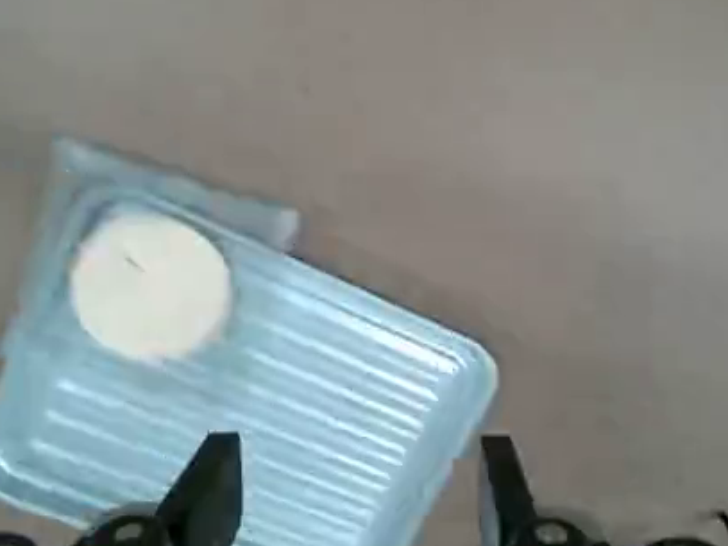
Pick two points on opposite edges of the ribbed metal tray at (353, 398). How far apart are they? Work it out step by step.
Actual size ≈ 26.6 cm
Opposite edges: (15, 325), (442, 480)
Apparent size = √((442 - 15)² + (480 - 325)²) = 454 px
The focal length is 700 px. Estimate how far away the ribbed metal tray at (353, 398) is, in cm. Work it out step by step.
Distance = focal length × actual size / apparent size = 700 × 26.6 / 454 = 41.0 cm
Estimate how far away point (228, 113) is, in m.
0.38
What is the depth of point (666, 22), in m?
0.40
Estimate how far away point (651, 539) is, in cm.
48.5
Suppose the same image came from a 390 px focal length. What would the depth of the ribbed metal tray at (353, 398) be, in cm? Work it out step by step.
Distance = focal length × actual size / apparent size = 390 × 26.6 / 454 = 22.9 cm
